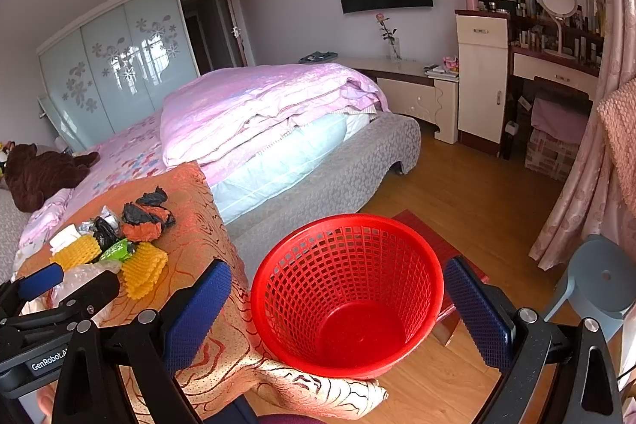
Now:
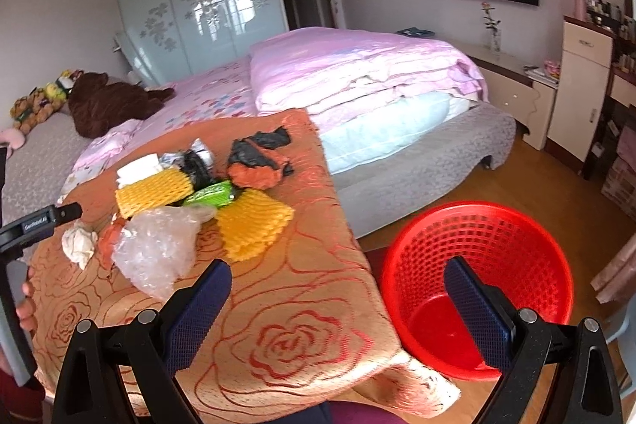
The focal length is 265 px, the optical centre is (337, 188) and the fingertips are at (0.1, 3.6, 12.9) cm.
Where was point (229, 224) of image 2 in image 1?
[130, 272]
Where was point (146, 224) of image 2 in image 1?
[69, 279]
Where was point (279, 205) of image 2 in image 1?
[157, 252]
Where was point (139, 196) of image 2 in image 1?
[65, 260]
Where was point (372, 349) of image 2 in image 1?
[225, 353]
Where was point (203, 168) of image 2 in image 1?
[109, 231]
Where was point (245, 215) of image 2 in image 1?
[139, 263]
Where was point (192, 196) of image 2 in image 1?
[103, 255]
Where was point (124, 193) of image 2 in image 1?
[55, 259]
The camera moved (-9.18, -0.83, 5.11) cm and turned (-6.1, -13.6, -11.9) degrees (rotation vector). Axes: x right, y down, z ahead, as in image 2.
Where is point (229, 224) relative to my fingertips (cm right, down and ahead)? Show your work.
In image 1: (130, 272)
Lens distortion: too large to triangulate
Estimated depth ≈ 23.0 cm
Right of the camera ≈ -10.1 cm
Down from the camera ≈ 3.4 cm
From the fingertips = (right, down, depth) - fingertips = (-10.1, 3.4, 23.0) - (0.1, 3.6, 12.9) = (-10.2, -0.2, 10.1) cm
Between the fingers? no
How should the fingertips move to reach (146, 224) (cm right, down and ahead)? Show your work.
In image 1: (69, 279)
Lens distortion: too large to triangulate
Estimated depth ≈ 16.3 cm
Right of the camera ≈ -14.8 cm
Down from the camera ≈ 2.8 cm
From the fingertips = (right, down, depth) - fingertips = (-14.8, 2.8, 16.3) - (0.1, 3.6, 12.9) = (-14.9, -0.8, 3.4) cm
Between the fingers? no
